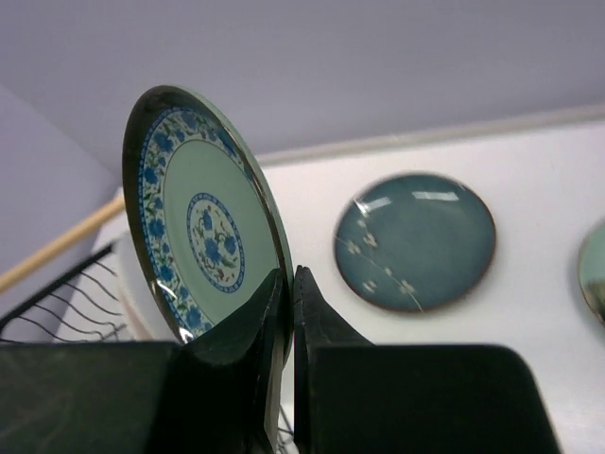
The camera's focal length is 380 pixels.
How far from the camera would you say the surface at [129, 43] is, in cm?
52.0 cm

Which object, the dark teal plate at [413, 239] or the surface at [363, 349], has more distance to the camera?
the dark teal plate at [413, 239]

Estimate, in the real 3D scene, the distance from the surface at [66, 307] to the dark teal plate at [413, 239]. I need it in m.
0.652 m

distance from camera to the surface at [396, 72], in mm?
514 mm

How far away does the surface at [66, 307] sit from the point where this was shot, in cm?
71.1 cm

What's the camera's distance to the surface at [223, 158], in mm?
166 mm

